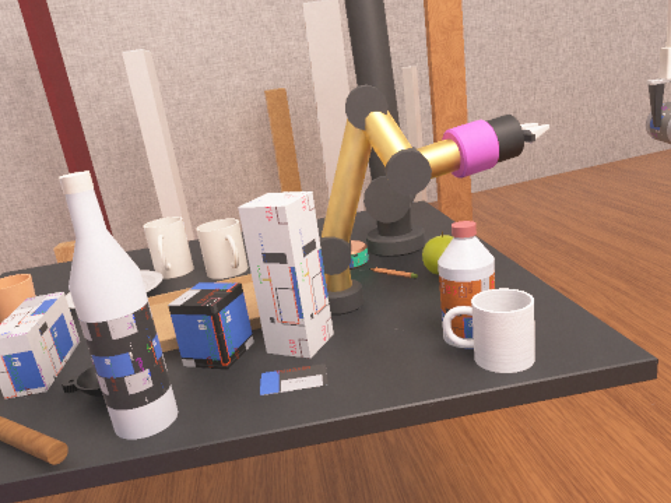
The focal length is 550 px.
### How far away from the viewer does the bottle seen at (463, 275) sit? Roughly is fine.
Roughly 0.69 meters from the viewpoint.

### The box seen at (32, 345) is how far from the camera? Roughly is fine.
I'd say 0.74 meters.

### Tell which is farther away: point (299, 341) or point (172, 442).
That's point (299, 341).

### Which has the larger depth value, point (133, 502) or point (11, 289)?
Point (133, 502) is deeper.

### Depth-wise, point (415, 248) or point (312, 285): which comes first?
Point (312, 285) is closer to the camera.

### Point (55, 373) is how far from the camera? Roughly is fine.
It's roughly 0.79 meters from the lens.

